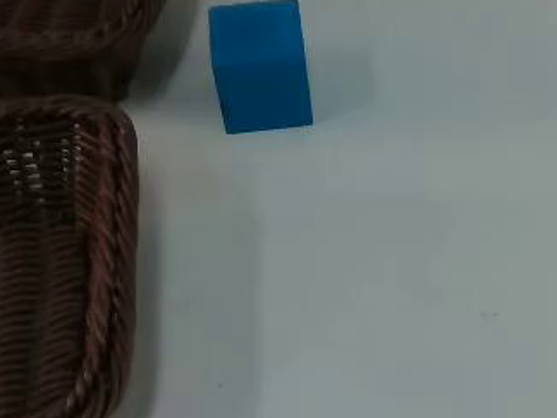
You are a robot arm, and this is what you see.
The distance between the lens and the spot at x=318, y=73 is 613 millimeters.
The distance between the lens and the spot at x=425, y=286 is 493 millimeters.
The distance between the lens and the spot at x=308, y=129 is 580 millimeters.
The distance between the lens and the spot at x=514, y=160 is 546 millimeters.
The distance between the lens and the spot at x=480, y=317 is 476 millimeters.
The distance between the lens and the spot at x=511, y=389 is 447 millimeters.
